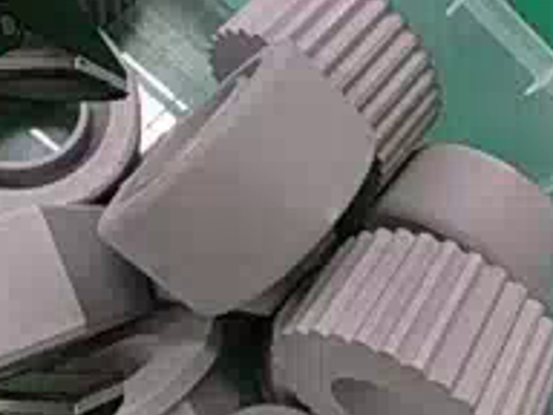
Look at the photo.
How far away does the spot at (70, 154) sit from the point where this was shot, in cm? Round it.

Its depth is about 28 centimeters.

How far from the camera would you say the spot at (133, 347) is, in cm? Round it.

Around 27 centimeters.

What is the distance between the camera and the spot at (64, 151), in cm? Round it.

The depth is 28 centimeters.

What distance separates the spot at (341, 110) from the spot at (240, 217), in cm? Round it.

5 centimeters

What's nearer the camera in this picture, the spot at (240, 217) or the spot at (84, 211)?

That's the spot at (240, 217).

Where along the depth axis is the spot at (205, 272), counting from the camera, in cm? Round it.

The depth is 21 centimeters.

